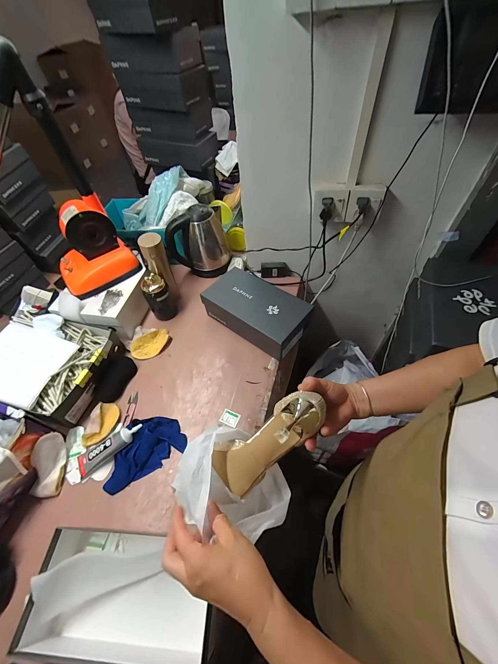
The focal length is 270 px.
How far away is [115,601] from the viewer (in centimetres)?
50.2

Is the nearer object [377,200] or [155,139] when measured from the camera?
[377,200]

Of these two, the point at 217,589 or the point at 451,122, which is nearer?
the point at 217,589

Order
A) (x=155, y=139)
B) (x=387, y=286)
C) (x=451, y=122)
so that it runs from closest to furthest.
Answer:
(x=451, y=122), (x=387, y=286), (x=155, y=139)

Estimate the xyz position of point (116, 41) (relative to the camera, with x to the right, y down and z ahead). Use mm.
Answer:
(-422, -929, 852)

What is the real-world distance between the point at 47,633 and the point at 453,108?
1.155 meters

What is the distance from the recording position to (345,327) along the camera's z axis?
1.079 meters

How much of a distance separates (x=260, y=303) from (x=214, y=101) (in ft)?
6.763

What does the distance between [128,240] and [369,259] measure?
825 millimetres

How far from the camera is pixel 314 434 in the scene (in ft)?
1.196

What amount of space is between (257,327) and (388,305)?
58.1cm

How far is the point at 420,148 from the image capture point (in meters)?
0.547

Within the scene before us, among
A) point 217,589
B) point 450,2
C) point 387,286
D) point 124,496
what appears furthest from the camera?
point 387,286

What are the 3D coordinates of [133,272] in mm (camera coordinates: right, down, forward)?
(-359, -186, 829)

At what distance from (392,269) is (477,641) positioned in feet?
2.857

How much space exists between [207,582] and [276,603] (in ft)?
0.230

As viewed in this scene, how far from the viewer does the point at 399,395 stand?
41.2cm

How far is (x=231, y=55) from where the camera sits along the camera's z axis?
0.533m

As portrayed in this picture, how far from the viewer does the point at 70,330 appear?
0.778m

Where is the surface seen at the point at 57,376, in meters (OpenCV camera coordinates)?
(-0.491, 0.113, 0.684)

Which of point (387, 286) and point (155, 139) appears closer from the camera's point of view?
point (387, 286)

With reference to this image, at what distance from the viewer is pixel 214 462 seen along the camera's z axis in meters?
0.359

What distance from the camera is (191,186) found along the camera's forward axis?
960 mm
